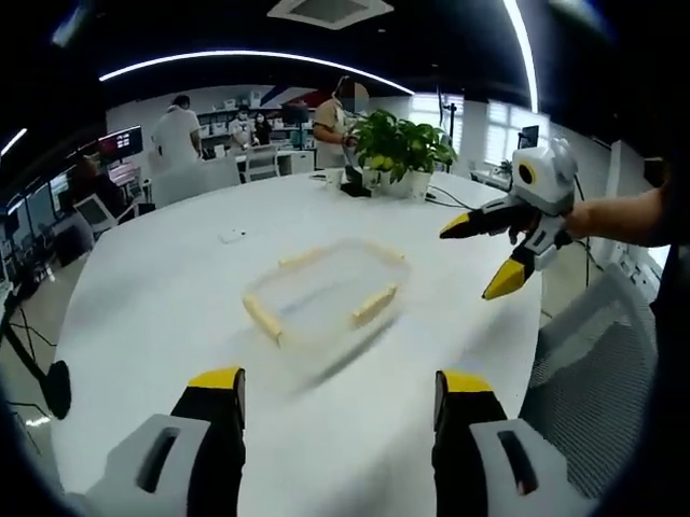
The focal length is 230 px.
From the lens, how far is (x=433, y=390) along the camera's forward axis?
0.196m

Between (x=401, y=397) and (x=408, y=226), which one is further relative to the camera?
(x=408, y=226)

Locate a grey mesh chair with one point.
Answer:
(588,366)

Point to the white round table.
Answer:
[140,323]

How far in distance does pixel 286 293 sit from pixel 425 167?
68.8 centimetres

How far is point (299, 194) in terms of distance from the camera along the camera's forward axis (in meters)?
0.786

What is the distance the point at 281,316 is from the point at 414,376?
0.176 meters

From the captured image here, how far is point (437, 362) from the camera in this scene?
22.6 cm

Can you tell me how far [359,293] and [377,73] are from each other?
19.900 feet

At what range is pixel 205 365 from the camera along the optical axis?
0.203m

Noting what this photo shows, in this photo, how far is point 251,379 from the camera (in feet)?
0.655

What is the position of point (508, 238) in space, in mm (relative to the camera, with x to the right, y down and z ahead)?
(505, -84, 552)

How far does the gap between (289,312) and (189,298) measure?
0.167 m

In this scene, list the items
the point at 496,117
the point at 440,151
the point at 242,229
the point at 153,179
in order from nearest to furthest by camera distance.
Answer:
1. the point at 242,229
2. the point at 440,151
3. the point at 153,179
4. the point at 496,117

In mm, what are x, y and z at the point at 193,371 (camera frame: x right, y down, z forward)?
(-164, 116, 195)

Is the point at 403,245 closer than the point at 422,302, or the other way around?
the point at 422,302

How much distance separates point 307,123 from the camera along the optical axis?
13.445 feet

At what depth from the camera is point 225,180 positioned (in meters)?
0.961

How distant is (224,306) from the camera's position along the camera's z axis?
0.288m

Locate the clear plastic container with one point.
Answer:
(323, 293)
